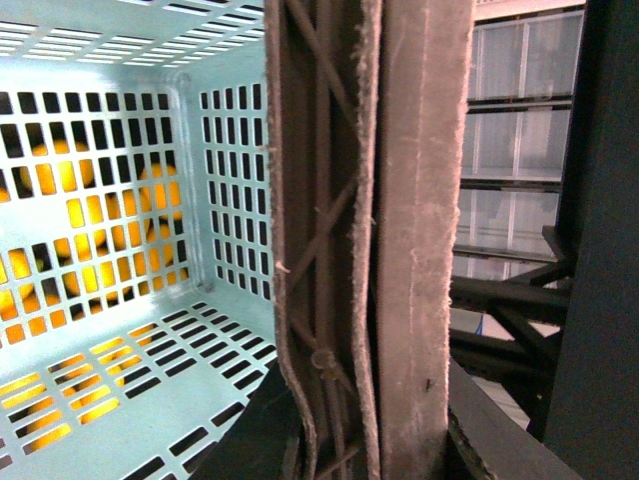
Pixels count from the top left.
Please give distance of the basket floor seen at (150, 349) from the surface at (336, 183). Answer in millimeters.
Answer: About 306mm.
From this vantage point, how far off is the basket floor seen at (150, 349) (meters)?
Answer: About 0.33m.
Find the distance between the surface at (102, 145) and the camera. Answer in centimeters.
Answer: About 30cm.
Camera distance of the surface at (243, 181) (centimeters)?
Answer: About 32cm.
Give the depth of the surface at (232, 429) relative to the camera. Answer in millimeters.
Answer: About 66mm.
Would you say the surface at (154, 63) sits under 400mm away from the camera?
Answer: Yep.
